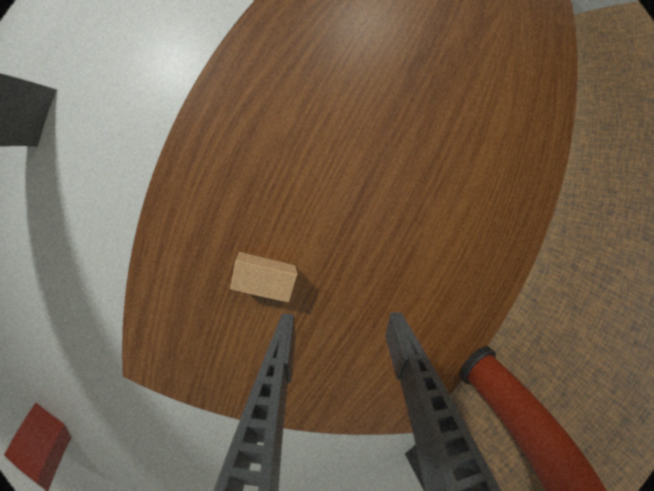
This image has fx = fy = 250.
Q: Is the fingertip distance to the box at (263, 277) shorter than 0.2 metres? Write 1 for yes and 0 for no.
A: 1
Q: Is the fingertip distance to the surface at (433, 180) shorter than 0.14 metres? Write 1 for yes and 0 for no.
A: 0
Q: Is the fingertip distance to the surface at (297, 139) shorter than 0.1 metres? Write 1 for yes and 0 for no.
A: 0
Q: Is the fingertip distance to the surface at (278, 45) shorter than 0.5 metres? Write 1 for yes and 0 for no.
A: 1
